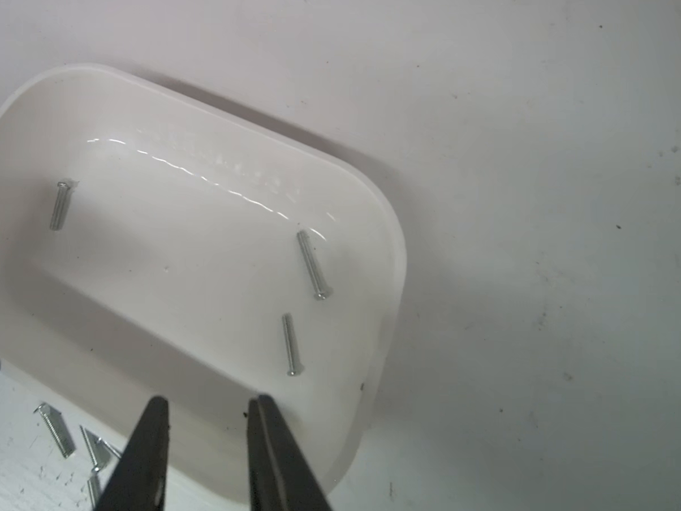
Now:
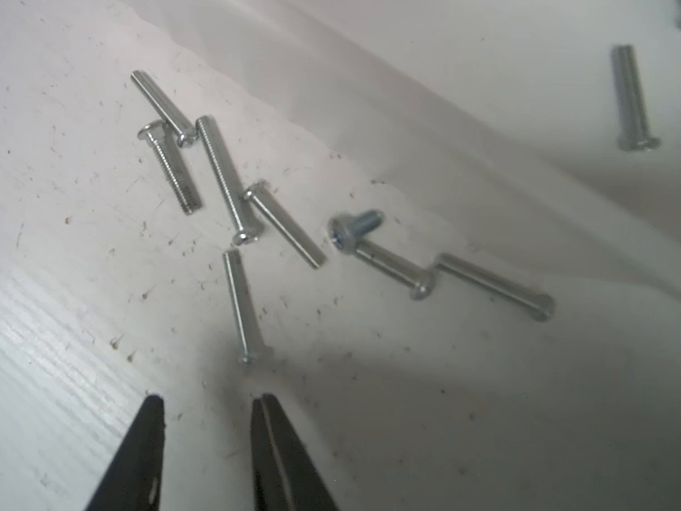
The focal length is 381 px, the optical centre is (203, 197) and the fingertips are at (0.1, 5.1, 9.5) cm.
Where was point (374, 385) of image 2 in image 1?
out of view
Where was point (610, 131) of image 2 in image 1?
[283, 365]
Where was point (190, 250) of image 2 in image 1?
[70, 481]
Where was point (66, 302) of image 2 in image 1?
out of view
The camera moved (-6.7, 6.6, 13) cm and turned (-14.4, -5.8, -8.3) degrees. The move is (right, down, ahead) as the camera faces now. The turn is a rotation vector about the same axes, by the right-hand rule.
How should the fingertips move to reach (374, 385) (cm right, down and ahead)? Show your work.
Same point in image 1: out of view, so can't triangulate
Depth ≈ 11.9 cm
Right of the camera ≈ 5.3 cm
Down from the camera ≈ 5.5 cm
From the fingertips = (right, down, depth) − fingertips = (5.3, 5.5, 11.9) − (0.1, 5.1, 9.5) = (5.2, 0.4, 2.4) cm
If I closed now, would that point be between the fingertips? no
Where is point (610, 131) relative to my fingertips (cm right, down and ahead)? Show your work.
Same point in image 1: (283, 365)
Lens distortion: small
Corrected for the turn = (283, 365) rotated by (14.4, 5.8, 8.3) degrees = (299, 274)
Shift in x = 299 − 610 = -311 px
Pixels from centre = 299 − 203 = 96 px
Depth = (focal length × move right − pixels from centre × move ahead) ÷ shift = (381 × (-6.7) − 96 × 13) ÷ (-311) = (-2552.7 − 1248) ÷ (-311) = -3800.7 ÷ (-311) = 12.2 cm
Right of the camera = (x − centre x) × depth ÷ focal length = (610 − 203) × 12.2 ÷ 381 = 13.0 cm
Down from the camera = (y − centre y) × depth ÷ focal length = (131 − 197) × 12.2 ÷ 381 = -2.1 cm
From the fingertips = (right, down, depth) − fingertips = (13.0, -2.1, 12.2) − (0.1, 5.1, 9.5) = (12.9, -7.2, 2.7) cm
If I closed now, would that point be between the fingertips? no
